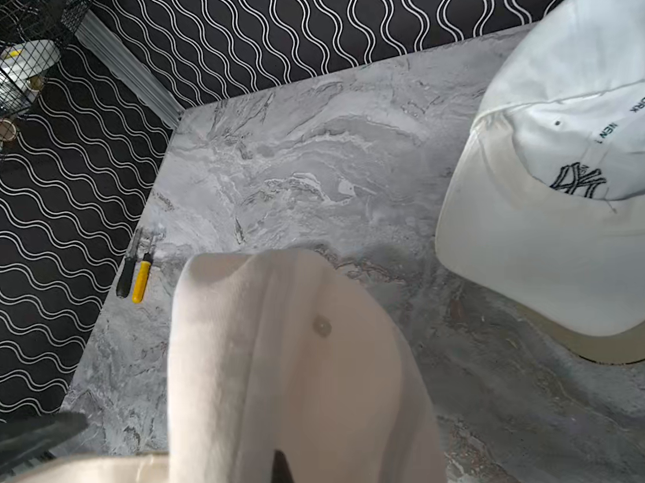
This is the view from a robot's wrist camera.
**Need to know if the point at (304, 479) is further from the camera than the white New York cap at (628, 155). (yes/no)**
No.

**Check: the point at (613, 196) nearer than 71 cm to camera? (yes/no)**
Yes.

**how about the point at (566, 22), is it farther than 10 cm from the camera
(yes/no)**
Yes.

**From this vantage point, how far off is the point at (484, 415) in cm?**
38.2 cm.

